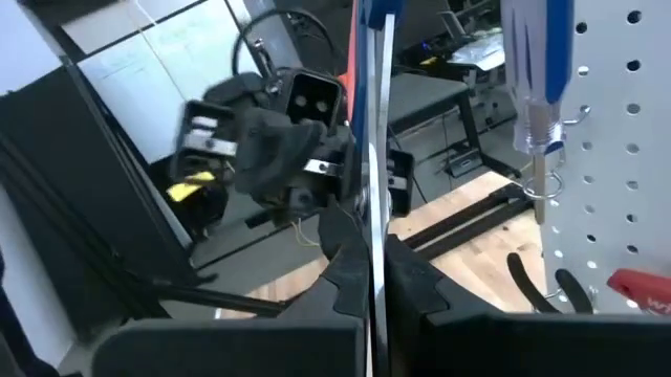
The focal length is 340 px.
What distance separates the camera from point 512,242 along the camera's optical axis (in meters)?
0.634

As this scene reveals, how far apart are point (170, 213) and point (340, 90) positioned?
3.107 meters

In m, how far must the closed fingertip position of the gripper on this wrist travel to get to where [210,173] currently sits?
0.165

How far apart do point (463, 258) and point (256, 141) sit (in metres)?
0.543

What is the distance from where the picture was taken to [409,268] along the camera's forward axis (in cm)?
7.9

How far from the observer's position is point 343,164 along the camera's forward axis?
10.00 inches

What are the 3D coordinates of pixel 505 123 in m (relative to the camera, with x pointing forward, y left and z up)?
(2.888, -1.400, 0.563)

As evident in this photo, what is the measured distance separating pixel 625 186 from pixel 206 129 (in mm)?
282

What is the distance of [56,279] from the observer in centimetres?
240.6

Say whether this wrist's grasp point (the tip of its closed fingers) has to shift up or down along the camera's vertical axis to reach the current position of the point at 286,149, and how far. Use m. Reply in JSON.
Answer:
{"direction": "up", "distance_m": 0.042}

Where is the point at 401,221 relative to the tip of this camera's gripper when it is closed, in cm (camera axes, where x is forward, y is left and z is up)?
(72.9, -13.6, -6.1)

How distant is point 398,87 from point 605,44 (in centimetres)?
104.9

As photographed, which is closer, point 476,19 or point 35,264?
point 35,264

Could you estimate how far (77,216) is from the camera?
0.497 meters

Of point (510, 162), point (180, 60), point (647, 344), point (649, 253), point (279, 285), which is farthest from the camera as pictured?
point (180, 60)

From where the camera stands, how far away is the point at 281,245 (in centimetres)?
264.6

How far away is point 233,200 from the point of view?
1111 millimetres

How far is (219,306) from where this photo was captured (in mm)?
616

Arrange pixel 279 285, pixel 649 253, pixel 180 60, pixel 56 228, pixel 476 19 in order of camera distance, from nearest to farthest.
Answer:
pixel 649 253, pixel 56 228, pixel 279 285, pixel 180 60, pixel 476 19

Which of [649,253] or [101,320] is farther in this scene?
[101,320]

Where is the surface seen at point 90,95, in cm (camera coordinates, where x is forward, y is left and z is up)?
(233.1, 173.9, 64.6)

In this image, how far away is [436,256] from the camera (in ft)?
2.234

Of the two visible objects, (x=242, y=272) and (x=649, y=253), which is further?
(x=242, y=272)

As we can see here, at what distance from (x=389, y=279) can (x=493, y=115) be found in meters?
3.385

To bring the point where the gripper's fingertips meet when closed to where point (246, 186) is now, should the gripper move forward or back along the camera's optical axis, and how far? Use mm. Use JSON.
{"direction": "forward", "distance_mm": 106}

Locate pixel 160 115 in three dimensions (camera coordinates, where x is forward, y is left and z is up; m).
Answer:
(2.698, 1.442, 0.586)

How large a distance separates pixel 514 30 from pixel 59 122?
2.949 metres
